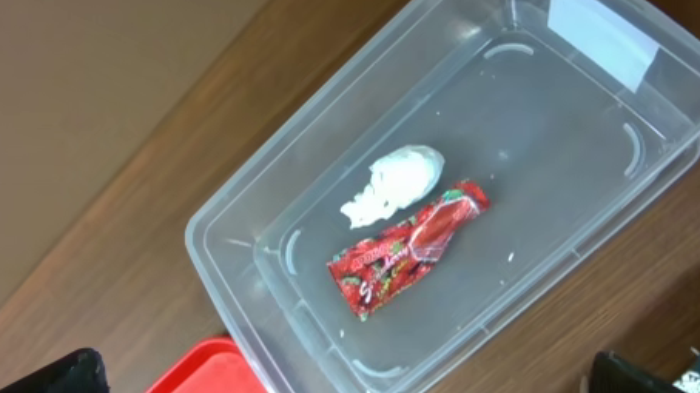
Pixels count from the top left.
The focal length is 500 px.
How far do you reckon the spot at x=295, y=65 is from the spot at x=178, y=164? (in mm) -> 160 millimeters
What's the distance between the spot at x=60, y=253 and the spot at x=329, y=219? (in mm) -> 328 millimeters
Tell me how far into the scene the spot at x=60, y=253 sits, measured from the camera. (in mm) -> 552 millimeters
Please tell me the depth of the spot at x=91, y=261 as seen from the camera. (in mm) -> 533 millimeters
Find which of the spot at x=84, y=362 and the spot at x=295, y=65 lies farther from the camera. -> the spot at x=295, y=65
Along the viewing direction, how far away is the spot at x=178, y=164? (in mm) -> 519 millimeters
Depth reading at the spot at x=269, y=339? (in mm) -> 427 millimeters
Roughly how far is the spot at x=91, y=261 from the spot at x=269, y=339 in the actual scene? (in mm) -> 240 millimeters
